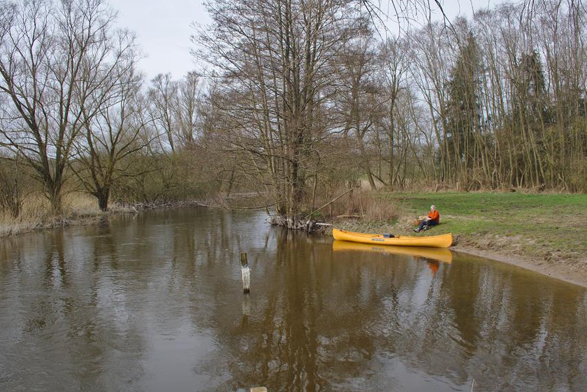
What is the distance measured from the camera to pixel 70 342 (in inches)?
253

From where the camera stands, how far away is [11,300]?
8545 millimetres

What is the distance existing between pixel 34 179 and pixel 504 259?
70.3ft

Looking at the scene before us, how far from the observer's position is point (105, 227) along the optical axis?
20486 millimetres

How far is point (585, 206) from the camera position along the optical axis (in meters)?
15.6

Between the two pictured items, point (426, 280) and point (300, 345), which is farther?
point (426, 280)

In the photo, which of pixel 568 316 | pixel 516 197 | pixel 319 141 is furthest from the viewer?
pixel 516 197

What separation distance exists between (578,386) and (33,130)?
22708 millimetres

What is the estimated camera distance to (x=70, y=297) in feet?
28.6

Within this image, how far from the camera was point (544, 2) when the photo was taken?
7.70 ft

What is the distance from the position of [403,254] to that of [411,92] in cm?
2413

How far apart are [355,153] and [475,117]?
47.9ft

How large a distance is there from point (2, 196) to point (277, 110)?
41.2 ft

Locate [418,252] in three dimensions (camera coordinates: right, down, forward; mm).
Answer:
(3962, 1777, 12949)

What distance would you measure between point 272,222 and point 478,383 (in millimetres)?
15512

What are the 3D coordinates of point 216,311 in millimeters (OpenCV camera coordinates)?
(-1441, 2160, 7688)

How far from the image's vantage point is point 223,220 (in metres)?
23.2

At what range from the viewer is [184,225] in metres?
21.2

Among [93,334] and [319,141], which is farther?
[319,141]

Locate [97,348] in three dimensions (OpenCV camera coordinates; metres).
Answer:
(-2.94, 2.29, 6.19)

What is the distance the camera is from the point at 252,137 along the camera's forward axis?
17992 millimetres

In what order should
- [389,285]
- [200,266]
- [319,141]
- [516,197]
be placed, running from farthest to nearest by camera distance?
[516,197] > [319,141] > [200,266] > [389,285]

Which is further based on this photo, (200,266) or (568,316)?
(200,266)
